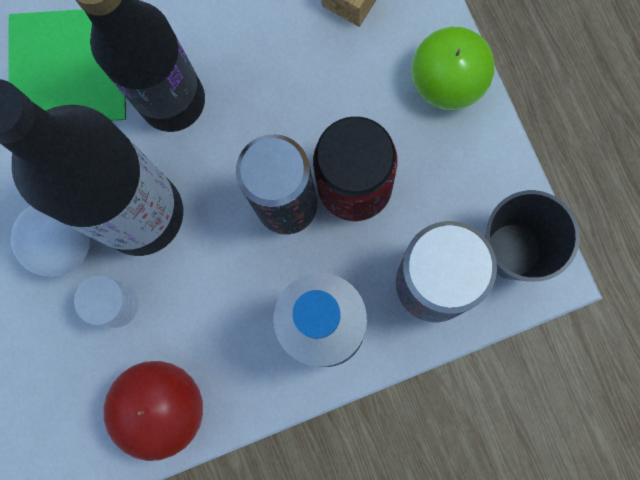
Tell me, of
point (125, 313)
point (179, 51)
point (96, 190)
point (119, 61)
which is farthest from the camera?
point (125, 313)

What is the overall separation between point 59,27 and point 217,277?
269mm

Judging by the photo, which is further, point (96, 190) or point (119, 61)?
point (119, 61)

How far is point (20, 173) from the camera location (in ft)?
1.704

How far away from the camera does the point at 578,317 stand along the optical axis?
1.535m

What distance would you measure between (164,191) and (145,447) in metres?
0.197

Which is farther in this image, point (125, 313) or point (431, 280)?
point (125, 313)

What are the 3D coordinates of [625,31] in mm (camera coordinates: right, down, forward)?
(582, -397, 1613)

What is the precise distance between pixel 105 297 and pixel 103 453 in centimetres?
13.6

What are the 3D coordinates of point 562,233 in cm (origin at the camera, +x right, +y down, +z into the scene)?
(18.9, -0.5, 65.9)

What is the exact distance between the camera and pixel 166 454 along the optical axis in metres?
0.653

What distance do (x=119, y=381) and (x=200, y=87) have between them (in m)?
0.256

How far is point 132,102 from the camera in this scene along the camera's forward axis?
0.677m

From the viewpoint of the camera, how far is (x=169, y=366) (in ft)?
2.191

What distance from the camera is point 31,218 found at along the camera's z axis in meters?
0.678

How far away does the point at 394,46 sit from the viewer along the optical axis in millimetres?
749

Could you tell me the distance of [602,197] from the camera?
156.7cm
